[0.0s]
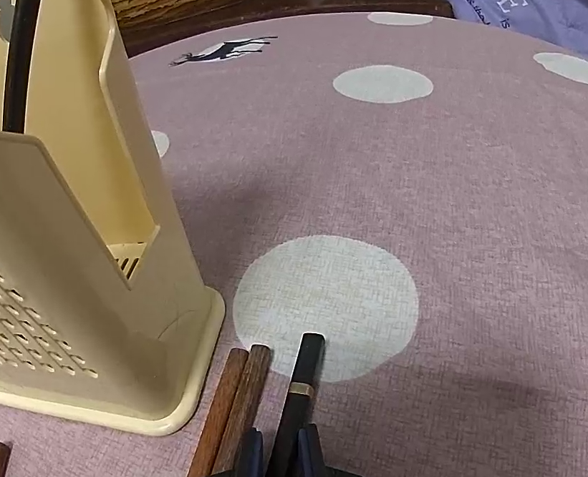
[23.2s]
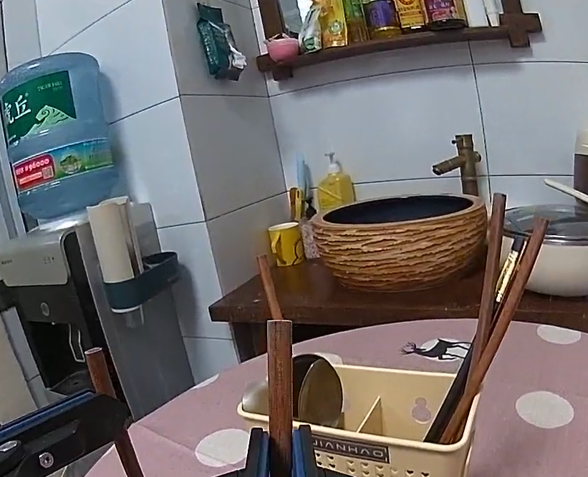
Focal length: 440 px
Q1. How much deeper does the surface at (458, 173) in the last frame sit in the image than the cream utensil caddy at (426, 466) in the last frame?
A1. 91.1 cm

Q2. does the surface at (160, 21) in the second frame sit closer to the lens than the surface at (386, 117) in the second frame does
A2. yes

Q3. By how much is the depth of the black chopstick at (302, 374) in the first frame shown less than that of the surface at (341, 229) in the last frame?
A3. 70.1 cm

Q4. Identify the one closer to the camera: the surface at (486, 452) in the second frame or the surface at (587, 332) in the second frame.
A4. the surface at (486, 452) in the second frame

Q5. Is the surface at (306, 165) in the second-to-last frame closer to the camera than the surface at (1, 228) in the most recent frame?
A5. yes

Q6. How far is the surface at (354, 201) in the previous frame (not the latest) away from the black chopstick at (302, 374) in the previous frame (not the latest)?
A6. 9.4 cm

